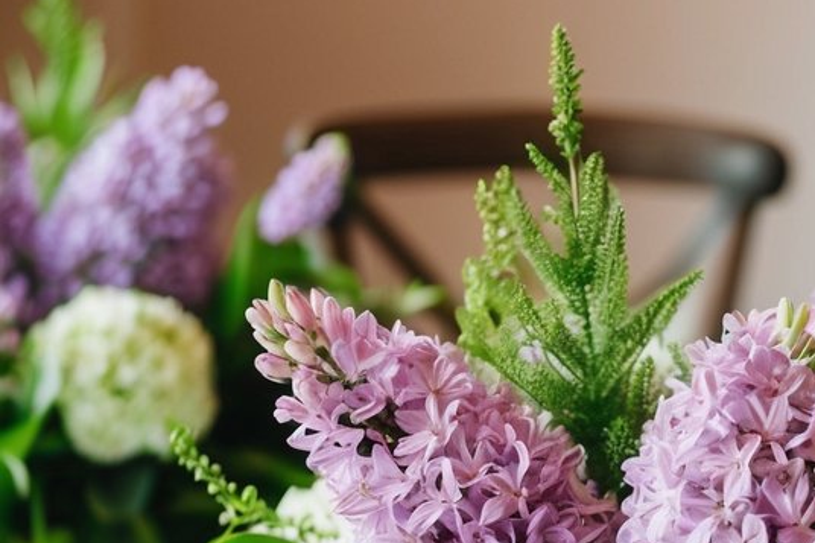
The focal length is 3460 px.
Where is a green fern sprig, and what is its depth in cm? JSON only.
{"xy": [566, 291], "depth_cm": 145.8}
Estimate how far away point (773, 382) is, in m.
1.348
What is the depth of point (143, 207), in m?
2.091
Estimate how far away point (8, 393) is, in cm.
202.1
